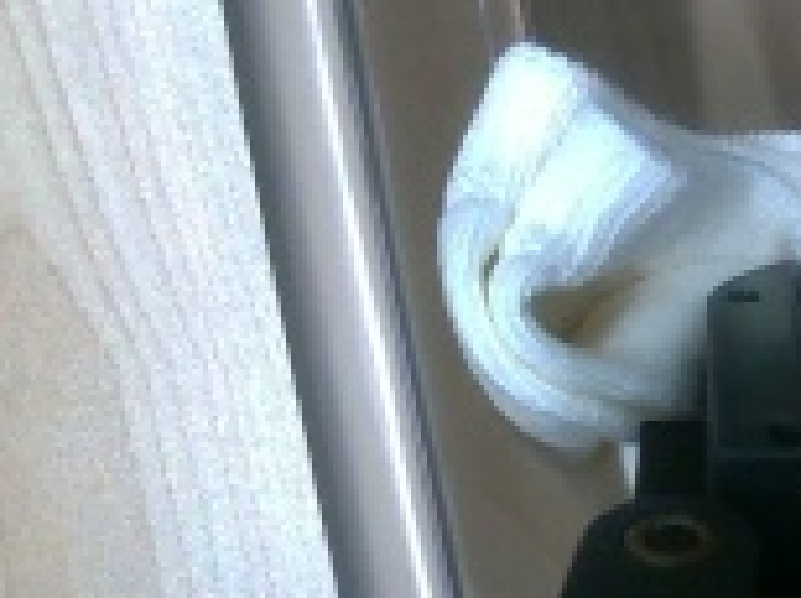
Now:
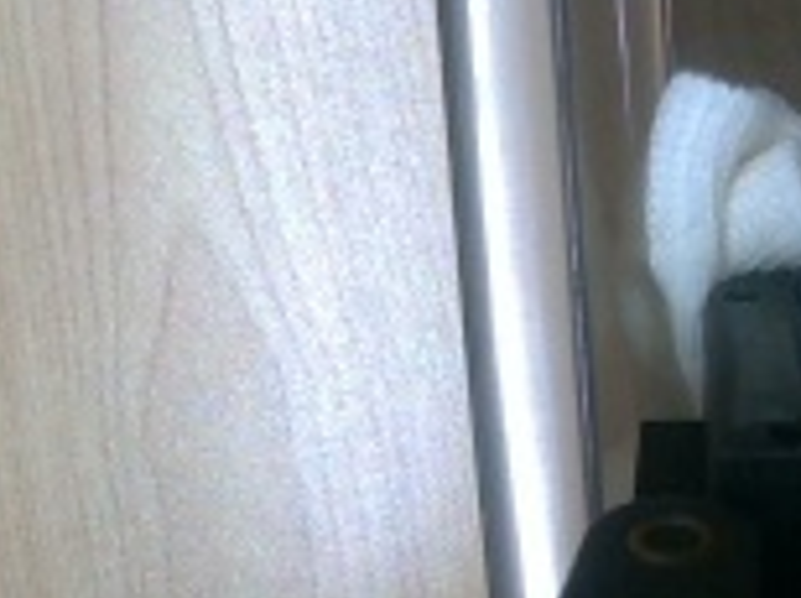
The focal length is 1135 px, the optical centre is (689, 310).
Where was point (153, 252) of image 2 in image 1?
out of view
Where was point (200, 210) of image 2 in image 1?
[23, 205]
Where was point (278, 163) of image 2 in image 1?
[99, 154]
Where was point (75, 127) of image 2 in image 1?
out of view
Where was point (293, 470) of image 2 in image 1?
[130, 465]
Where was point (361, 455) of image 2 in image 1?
[198, 445]
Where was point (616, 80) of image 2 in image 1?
[433, 54]
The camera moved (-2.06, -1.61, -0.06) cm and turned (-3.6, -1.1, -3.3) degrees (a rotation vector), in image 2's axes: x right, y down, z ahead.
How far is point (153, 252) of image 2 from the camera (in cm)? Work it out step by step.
In image 1: out of view, so can't triangulate
Depth ≈ 16.2 cm
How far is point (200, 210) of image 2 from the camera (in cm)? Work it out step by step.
In image 1: (23, 205)
Lens distortion: small
With the camera's turn undone = (23, 205) rotated by (3.6, 1.1, 3.3) degrees = (55, 97)
Shift in x = 55 - 200 = -145 px
Pixels from centre = 55 - 689 = -634 px
Depth = (focal length × move right - pixels from centre × move ahead) / shift = (1135 × (-2.06) - (-634) × (-0.06)) / (-145) = (-2338.1 - 38.04) / (-145) = -2376.14 / (-145) = 16.4 cm
